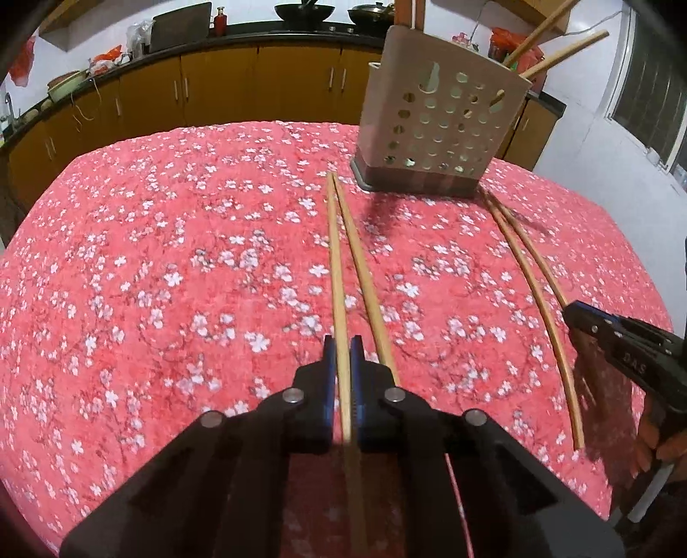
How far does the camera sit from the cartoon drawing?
I can't find the cartoon drawing in this picture.

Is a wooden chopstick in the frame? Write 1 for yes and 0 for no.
1

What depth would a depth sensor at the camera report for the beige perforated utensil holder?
In this image, the depth of the beige perforated utensil holder is roughly 17.1 centimeters.

